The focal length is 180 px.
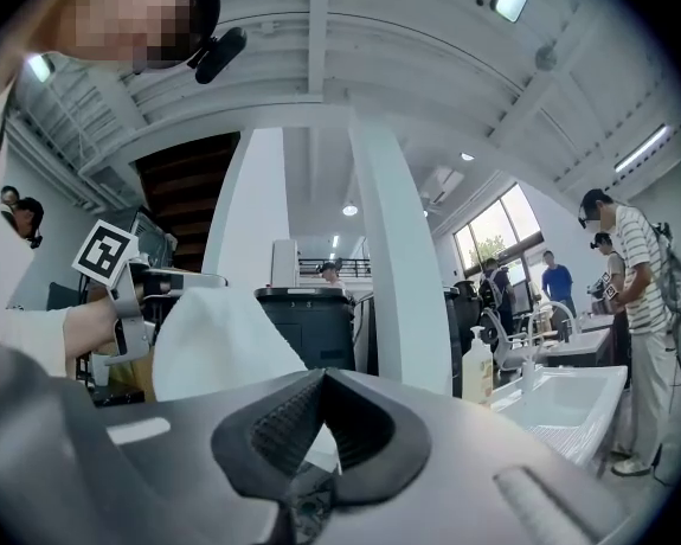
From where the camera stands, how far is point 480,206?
17.265 ft

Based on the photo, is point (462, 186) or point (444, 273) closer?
point (462, 186)

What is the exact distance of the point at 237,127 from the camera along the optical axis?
3.662 ft

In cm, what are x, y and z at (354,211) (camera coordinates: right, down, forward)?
(50.5, -210.6, 603.8)

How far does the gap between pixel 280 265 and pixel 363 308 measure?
1.180m

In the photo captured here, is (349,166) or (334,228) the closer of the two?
(349,166)

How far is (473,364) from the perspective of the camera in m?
0.479

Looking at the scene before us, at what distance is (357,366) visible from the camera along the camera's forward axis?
117.1 centimetres

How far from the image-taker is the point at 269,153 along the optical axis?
5.490 ft

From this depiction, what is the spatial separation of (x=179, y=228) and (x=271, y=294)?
6.518 feet

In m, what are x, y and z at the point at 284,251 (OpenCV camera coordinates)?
(-0.659, -0.251, 2.056)

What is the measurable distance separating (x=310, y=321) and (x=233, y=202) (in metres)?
0.843

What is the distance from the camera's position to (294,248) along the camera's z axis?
2.098 m

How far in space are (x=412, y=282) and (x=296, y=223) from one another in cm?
612.9

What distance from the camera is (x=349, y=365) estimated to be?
83.6cm

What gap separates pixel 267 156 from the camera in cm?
159.9

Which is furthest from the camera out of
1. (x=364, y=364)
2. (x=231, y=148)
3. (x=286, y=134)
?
(x=286, y=134)

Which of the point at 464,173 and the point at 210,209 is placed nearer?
the point at 210,209

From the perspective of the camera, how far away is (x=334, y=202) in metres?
6.211

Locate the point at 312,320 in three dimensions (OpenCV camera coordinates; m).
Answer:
(-0.137, 0.234, 0.844)

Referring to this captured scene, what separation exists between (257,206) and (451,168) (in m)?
5.703

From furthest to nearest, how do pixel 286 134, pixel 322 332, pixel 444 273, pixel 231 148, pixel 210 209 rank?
pixel 444 273
pixel 286 134
pixel 210 209
pixel 231 148
pixel 322 332

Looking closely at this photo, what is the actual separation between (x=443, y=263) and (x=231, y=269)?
685.0 cm
